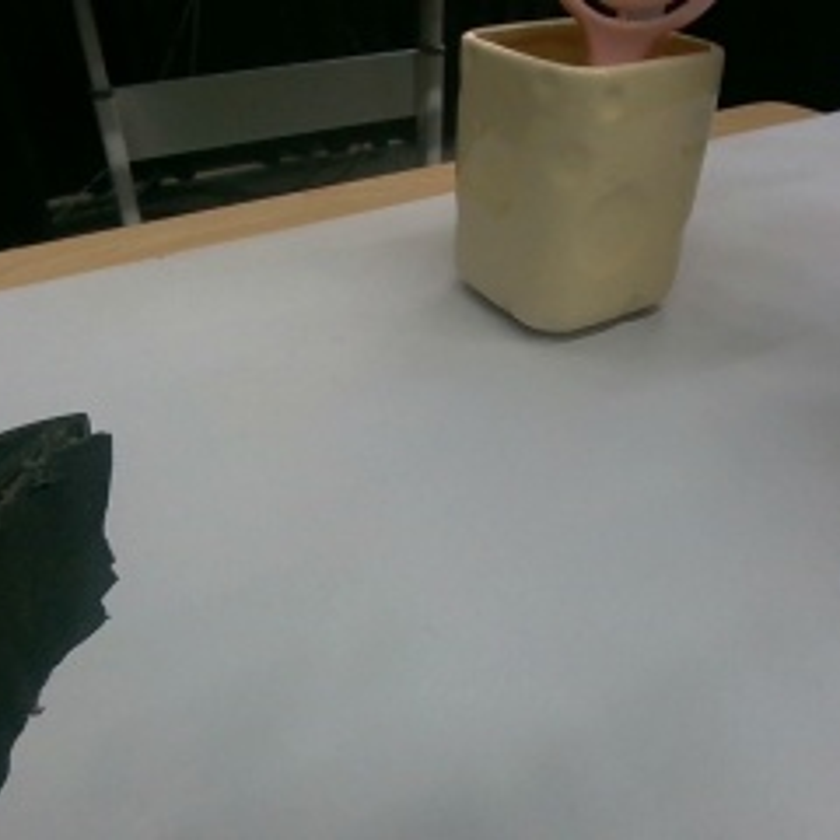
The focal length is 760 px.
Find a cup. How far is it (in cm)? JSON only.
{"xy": [582, 138], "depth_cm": 27.4}
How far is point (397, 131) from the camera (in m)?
2.210
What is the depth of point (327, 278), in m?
0.377
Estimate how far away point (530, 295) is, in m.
0.319
